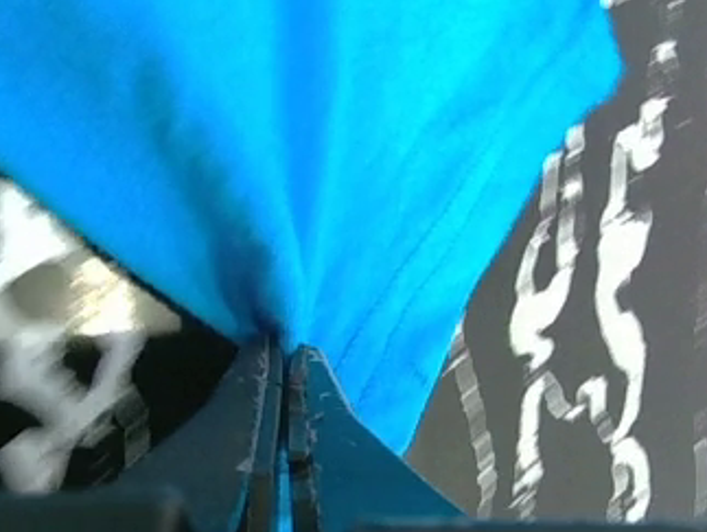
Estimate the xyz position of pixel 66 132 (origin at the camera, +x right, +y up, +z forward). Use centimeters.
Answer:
(-4.3, 2.0, 12.4)

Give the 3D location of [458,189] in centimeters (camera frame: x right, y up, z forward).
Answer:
(2.2, 1.6, 18.5)

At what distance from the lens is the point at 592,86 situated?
0.731ft

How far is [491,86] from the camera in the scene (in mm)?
193

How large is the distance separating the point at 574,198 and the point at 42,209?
146 mm

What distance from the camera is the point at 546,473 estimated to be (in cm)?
22.3

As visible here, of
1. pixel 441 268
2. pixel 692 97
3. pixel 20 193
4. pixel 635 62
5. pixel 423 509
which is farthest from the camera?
pixel 692 97

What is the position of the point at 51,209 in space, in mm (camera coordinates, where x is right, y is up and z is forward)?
(-45, 8, 124)

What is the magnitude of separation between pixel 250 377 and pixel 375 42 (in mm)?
79

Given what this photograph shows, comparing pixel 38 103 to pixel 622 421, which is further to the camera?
pixel 622 421

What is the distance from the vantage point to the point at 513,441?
212 mm

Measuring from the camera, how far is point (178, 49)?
13.5 cm

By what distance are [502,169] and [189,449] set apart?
122mm

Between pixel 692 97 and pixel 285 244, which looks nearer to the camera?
pixel 285 244

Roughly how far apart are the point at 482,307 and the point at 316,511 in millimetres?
128

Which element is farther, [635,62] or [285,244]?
[635,62]

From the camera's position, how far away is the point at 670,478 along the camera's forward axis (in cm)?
27.5

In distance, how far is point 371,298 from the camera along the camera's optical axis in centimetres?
16.9

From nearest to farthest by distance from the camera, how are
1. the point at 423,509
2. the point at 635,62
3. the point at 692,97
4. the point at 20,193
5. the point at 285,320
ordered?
the point at 423,509 → the point at 20,193 → the point at 285,320 → the point at 635,62 → the point at 692,97

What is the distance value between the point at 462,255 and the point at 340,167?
40 millimetres

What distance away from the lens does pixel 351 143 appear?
16.5 cm

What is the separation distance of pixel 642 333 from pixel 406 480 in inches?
7.34

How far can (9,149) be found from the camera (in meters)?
0.118
